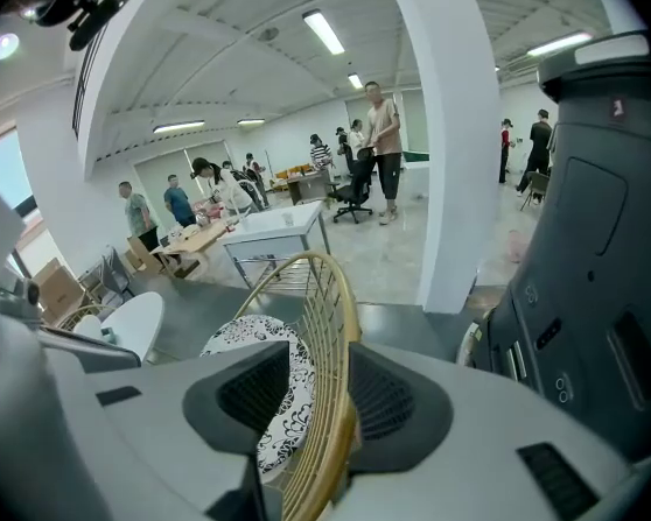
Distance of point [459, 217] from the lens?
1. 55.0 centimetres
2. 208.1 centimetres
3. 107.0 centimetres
1
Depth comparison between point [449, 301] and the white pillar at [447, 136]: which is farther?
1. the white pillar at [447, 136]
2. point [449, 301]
2
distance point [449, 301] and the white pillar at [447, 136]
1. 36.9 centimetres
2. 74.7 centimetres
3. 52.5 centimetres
2
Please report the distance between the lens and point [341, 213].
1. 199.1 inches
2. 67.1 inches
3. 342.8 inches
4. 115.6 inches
4
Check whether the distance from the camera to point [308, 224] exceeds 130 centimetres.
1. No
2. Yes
1
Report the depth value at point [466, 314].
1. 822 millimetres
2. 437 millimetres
1
